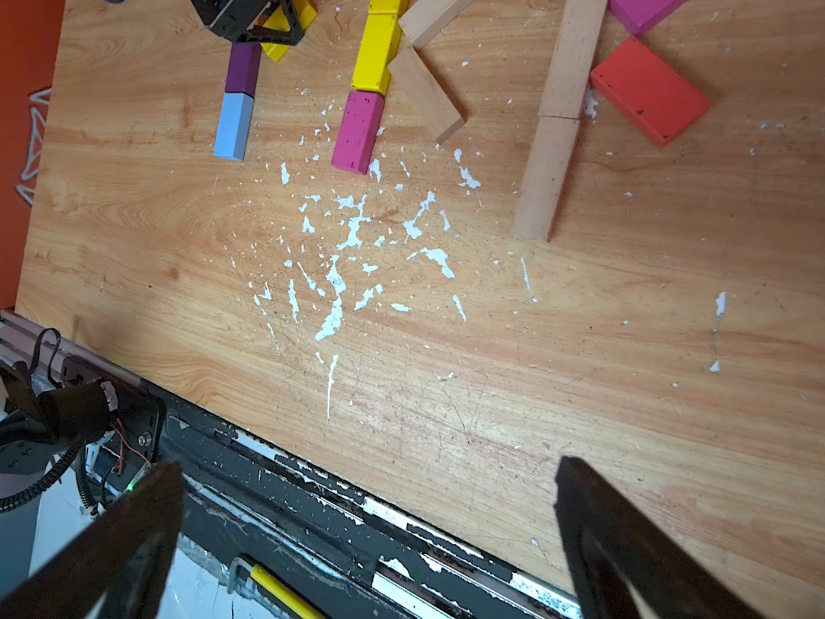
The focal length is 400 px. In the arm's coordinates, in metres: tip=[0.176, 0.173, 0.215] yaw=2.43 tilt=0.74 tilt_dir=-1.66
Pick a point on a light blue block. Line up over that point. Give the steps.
Light blue block: pixel (234, 123)
Where the gripper would land: (514, 369)
Offset right in the picture ≈ -0.257 m
Offset up in the picture ≈ 0.208 m
Picture right, in the arm's axes = (cos(yaw), sin(yaw)) = (cos(2.43), sin(2.43)) = (-0.757, 0.653)
Picture up, in the arm's axes = (-sin(yaw), cos(yaw)) = (-0.653, -0.757)
Move = offset right × picture right + offset up × picture up = -0.257 × (-0.757, 0.653) + 0.208 × (-0.653, -0.757) = (0.059, -0.325) m
Target = tip + move = (0.176, 0.173) + (0.059, -0.325) = (0.235, -0.152) m
Length of the move = √(0.059² + (-0.325)²) = 0.330 m
Lined up already (within 0.02 m)? 0.330 ≥ 0.02, so no
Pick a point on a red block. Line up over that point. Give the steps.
Red block: pixel (638, 81)
Where the gripper would land: (514, 369)
Offset right in the picture ≈ 0.079 m
Offset up in the picture ≈ 0.167 m
Picture right, in the arm's axes = (cos(yaw), sin(yaw)) = (cos(2.43), sin(2.43)) = (-0.757, 0.653)
Picture up, in the arm's axes = (-sin(yaw), cos(yaw)) = (-0.653, -0.757)
Move = offset right × picture right + offset up × picture up = 0.079 × (-0.757, 0.653) + 0.167 × (-0.653, -0.757) = (-0.169, -0.075) m
Target = tip + move = (0.176, 0.173) + (-0.169, -0.075) = (0.007, 0.098) m
Length of the move = √((-0.169)² + (-0.075)²) = 0.185 m
Lined up already (within 0.02 m)? 0.185 ≥ 0.02, so no
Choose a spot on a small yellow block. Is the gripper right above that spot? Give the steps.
Small yellow block: pixel (380, 32)
Where the gripper would land: (514, 369)
Offset right in the picture ≈ -0.094 m
Offset up in the picture ≈ 0.249 m
Picture right, in the arm's axes = (cos(yaw), sin(yaw)) = (cos(2.43), sin(2.43)) = (-0.757, 0.653)
Picture up, in the arm's axes = (-sin(yaw), cos(yaw)) = (-0.653, -0.757)
Move = offset right × picture right + offset up × picture up = -0.094 × (-0.757, 0.653) + 0.249 × (-0.653, -0.757) = (-0.091, -0.250) m
Target = tip + move = (0.176, 0.173) + (-0.091, -0.250) = (0.085, -0.077) m
Length of the move = √((-0.091)² + (-0.250)²) = 0.266 m
Lined up (within 0.02 m)? 0.266 ≥ 0.02, so no
